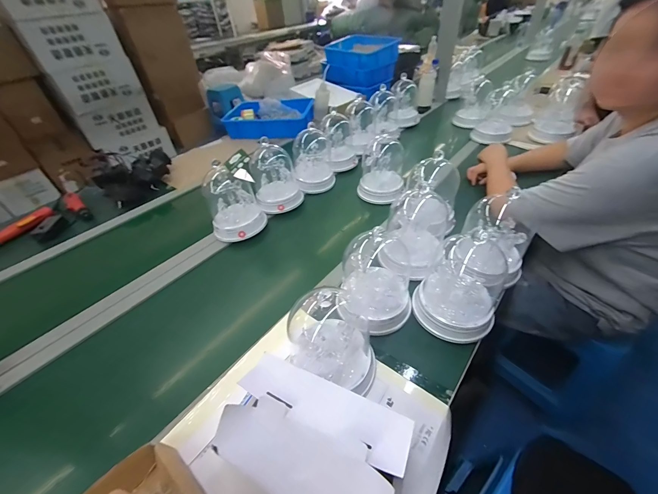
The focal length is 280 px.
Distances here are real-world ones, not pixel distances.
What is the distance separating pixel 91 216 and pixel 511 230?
3.984 feet

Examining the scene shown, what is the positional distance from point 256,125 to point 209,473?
4.276 ft

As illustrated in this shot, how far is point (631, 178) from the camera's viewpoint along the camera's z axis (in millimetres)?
555

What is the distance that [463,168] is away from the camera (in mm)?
994

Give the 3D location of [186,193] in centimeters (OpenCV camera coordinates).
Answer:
(-53.8, -20.2, 106.0)

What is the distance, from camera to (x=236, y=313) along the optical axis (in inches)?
30.46

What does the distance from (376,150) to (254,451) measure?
791 millimetres

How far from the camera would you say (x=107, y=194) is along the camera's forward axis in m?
0.988

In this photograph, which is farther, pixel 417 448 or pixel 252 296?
pixel 252 296

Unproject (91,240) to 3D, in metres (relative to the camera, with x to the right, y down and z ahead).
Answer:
(-0.731, -0.020, 0.867)

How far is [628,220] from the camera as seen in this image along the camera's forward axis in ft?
1.940

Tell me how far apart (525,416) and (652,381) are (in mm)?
625

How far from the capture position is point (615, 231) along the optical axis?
61.3 centimetres

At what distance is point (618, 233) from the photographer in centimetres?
61.3

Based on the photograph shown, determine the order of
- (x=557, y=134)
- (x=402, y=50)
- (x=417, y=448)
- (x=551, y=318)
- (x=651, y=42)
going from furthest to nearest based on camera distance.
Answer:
(x=402, y=50), (x=557, y=134), (x=551, y=318), (x=651, y=42), (x=417, y=448)

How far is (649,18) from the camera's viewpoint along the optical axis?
18.68 inches

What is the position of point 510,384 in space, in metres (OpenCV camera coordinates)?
(0.694, 0.527, 1.079)

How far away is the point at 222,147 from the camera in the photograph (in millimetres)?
1313

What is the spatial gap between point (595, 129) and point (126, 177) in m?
1.490

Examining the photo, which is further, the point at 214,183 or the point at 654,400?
the point at 654,400

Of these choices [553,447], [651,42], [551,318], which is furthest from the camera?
[551,318]

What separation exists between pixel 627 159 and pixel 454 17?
1105mm

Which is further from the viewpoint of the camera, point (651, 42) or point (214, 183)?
point (214, 183)
